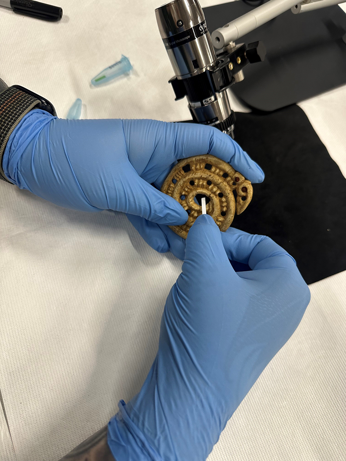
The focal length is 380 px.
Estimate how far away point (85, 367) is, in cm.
24.3
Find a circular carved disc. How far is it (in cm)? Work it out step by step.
Pixel: (209, 186)
Edge pixels: (164, 181), (250, 200)
Size in the image = sqrt((250 - 164)^2 + (200 - 181)^2) = 88 px
Actual size: about 5.8 cm
Distance from the camera = focal length * actual size / size in the image = 380 * 5.8 / 88 = 25.0 cm
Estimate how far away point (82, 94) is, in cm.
32.1
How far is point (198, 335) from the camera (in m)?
0.215
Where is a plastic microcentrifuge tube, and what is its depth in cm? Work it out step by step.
Pixel: (113, 71)
Edge pixels: (92, 84), (129, 62)
Size in the image = sqrt((129 - 92)^2 + (84 - 62)^2) = 43 px
Actual size: about 3.8 cm
Distance from the camera = focal length * actual size / size in the image = 380 * 3.8 / 43 = 33.6 cm
